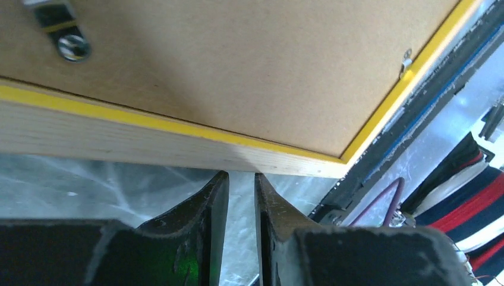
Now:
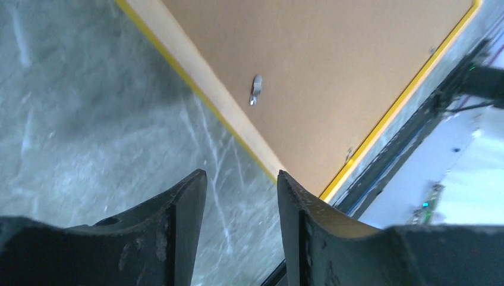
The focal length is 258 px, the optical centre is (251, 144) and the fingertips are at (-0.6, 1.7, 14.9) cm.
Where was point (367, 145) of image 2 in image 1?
[447, 33]
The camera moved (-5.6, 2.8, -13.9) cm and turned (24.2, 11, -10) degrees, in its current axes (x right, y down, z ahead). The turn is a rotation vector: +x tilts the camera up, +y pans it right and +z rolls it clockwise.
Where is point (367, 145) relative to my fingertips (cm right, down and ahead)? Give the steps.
Same point in image 1: (447, 33)
Lens distortion: small
Without the rotation = (447, 33) rotated by (-24.2, -11, 10) degrees = (375, 179)
Parallax in y = 179 - 145 = 34 px
Pixels from centre = 179 - 144 = 35 px
Depth = (focal length * move down - pixels from centre * move ahead) / parallax = (258 * 2.8 - 35 * (-13.9)) / 34 = (722.4 - (-486.5)) / 34 = 1208.9 / 34 = 35.6 cm
Right of the camera = (x - centre x) * depth / focal length = (367 - 251) * 35.6 / 258 = 16.0 cm
Down from the camera = (y - centre y) * depth / focal length = (145 - 144) * 35.6 / 258 = 0.1 cm
Offset = (right, down, depth) - fingertips = (16.0, 0.1, 35.6) - (-0.6, 1.7, 14.9) = (16.6, -1.6, 20.7) cm
Between the fingers? no
